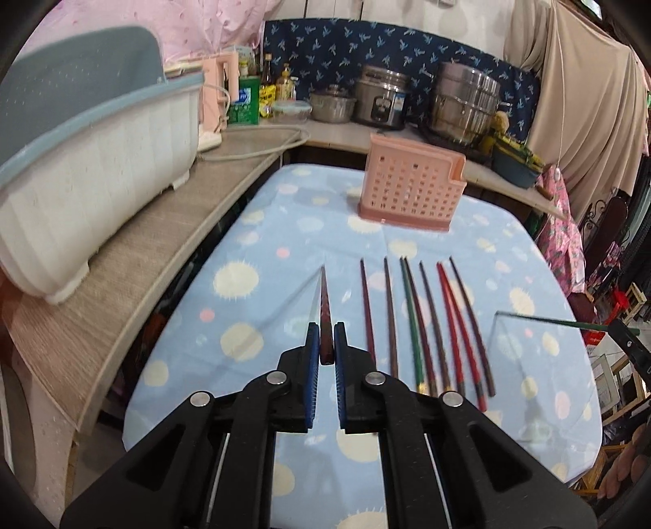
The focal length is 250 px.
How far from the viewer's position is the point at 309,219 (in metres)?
0.428

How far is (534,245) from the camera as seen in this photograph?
0.473 meters

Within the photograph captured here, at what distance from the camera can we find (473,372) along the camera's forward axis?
24.1 cm

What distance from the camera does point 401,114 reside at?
0.865 meters

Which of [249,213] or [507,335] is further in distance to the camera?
[249,213]

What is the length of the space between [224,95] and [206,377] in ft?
2.292

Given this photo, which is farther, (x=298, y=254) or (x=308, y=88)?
(x=308, y=88)

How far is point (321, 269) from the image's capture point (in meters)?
0.344

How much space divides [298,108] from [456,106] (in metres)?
0.575

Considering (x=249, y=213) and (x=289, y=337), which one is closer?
(x=289, y=337)

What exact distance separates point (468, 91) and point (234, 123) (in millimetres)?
822

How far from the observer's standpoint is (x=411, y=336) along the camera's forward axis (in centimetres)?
27.9

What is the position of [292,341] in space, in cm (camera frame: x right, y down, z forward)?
(-3.7, 8.4, 26.3)

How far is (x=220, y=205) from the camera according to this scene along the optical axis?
32.9 cm

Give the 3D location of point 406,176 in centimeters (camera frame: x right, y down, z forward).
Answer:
(13.3, -14.5, 38.4)

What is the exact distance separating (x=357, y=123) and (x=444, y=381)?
0.989m

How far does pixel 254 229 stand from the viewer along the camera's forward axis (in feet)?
1.294

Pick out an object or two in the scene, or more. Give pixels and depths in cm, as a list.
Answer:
- table (285, 212): 43.9 cm
